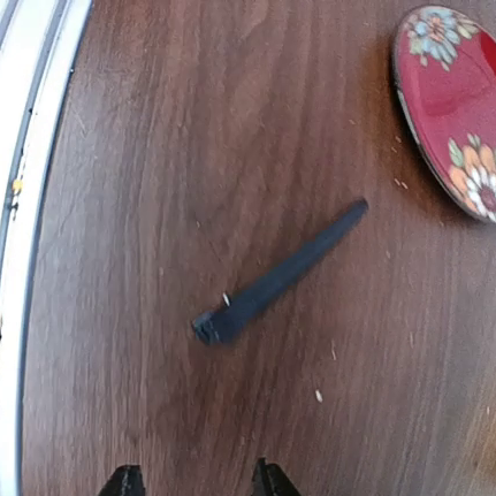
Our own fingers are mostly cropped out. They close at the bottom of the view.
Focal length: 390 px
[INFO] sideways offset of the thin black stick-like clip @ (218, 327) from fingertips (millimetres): right: 10
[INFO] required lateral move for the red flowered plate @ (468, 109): right
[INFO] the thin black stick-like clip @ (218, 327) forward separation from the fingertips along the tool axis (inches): 3.7
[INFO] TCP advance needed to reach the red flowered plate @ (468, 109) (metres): 0.174
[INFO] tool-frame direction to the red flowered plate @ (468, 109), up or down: up
